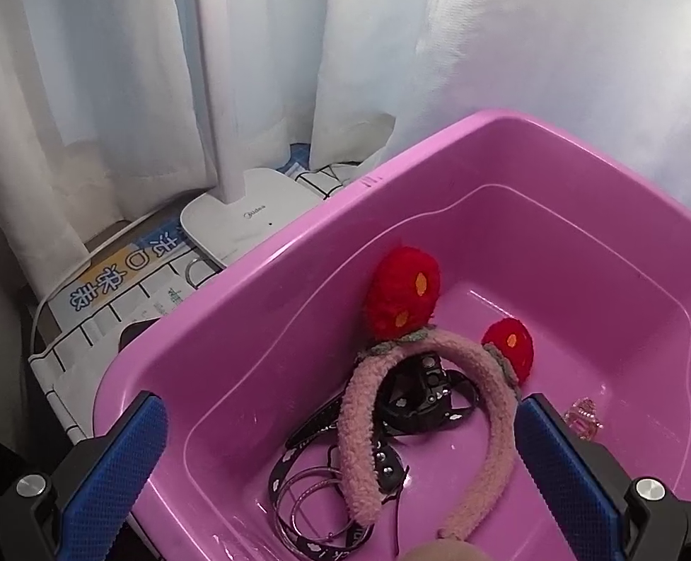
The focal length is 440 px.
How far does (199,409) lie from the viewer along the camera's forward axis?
20.9 cm

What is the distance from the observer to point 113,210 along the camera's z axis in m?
0.465

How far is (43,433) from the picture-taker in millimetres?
540

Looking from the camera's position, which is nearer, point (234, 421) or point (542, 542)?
point (234, 421)

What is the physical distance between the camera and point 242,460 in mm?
273

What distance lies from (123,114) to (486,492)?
457 mm

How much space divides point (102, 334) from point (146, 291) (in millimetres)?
65

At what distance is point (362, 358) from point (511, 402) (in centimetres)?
12.5

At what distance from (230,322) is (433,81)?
0.693 ft

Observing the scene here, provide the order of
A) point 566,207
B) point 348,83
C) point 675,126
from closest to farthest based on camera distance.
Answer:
point 675,126 → point 566,207 → point 348,83

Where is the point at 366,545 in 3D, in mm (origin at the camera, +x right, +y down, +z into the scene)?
(16, 193, 276)

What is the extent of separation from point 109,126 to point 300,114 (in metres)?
0.237

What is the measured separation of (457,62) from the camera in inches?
10.33

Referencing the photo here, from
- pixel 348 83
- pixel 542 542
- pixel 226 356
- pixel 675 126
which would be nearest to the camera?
pixel 226 356

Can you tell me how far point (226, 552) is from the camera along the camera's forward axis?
14.8cm

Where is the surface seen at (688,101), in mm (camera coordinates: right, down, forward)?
(242, -125, 217)

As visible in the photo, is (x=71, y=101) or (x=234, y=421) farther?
(x=71, y=101)

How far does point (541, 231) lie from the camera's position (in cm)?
34.7

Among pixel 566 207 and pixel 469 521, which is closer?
pixel 469 521

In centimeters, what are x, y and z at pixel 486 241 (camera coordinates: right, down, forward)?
(12.9, -3.5, 38.4)

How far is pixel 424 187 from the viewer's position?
275 millimetres

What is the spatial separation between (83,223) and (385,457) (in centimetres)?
41.2

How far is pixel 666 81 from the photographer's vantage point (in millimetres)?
230
